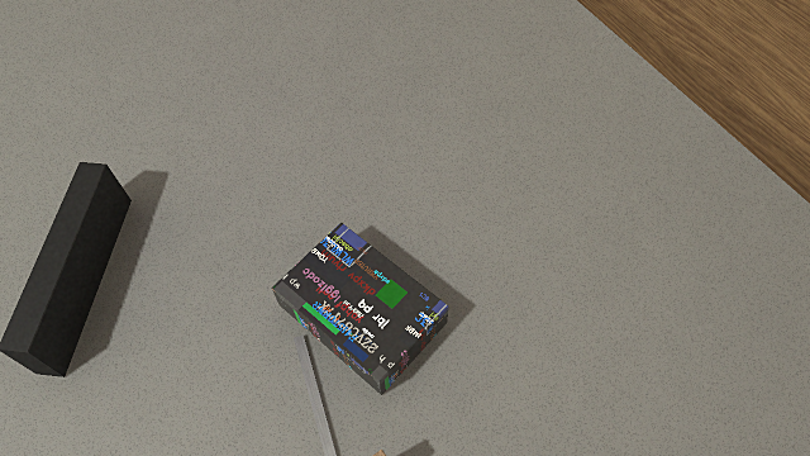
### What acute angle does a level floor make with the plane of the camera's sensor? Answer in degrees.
30°.

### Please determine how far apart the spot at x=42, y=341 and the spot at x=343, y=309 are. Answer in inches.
10.0 inches.

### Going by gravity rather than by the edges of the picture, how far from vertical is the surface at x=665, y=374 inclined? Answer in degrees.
90°.

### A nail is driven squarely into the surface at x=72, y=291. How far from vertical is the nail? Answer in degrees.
90°.

